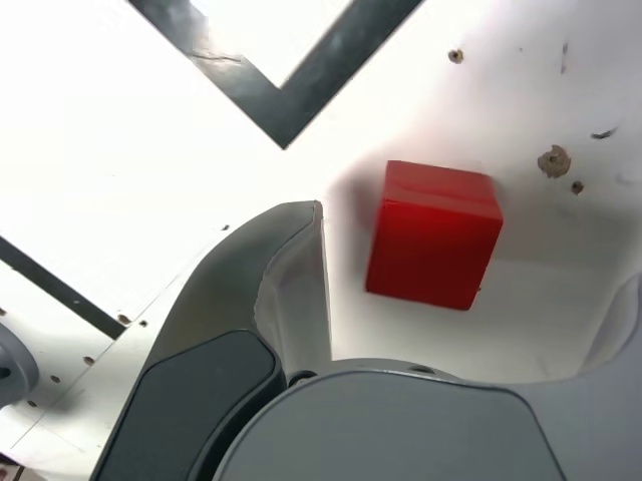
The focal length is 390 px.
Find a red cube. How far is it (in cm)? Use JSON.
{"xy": [435, 236], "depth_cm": 13.1}
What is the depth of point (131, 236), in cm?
21.3
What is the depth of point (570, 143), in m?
0.144
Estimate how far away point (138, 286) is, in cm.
23.2
